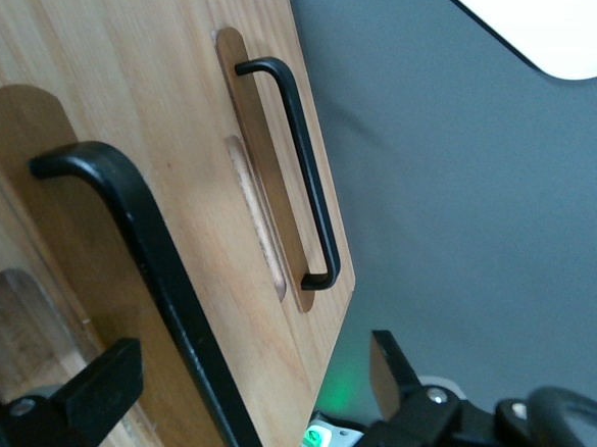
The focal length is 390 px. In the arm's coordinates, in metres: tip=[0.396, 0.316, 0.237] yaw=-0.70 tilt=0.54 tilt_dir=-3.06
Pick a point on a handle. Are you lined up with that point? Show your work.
Handle: at (143, 244)
Where the gripper would land: (250, 337)
Gap right in the image ≈ -0.019 m
Gap up in the image ≈ 0.056 m
Image right, in the arm's axes = (cos(yaw), sin(yaw)) = (cos(-0.70), sin(-0.70)) = (0.765, -0.644)
Image up, in the arm's axes = (-sin(yaw), cos(yaw)) = (0.644, 0.765)
Move = gap right × image right + gap up × image up = -0.019 × (0.765, -0.644) + 0.056 × (0.644, 0.765) = (0.022, 0.055) m
Target = tip + move = (0.396, 0.316) + (0.022, 0.055) = (0.418, 0.371) m
Distance to move = √(0.022² + 0.055²) = 0.059 m
Lined up (within 0.02 m)? 0.059 ≥ 0.02, so no
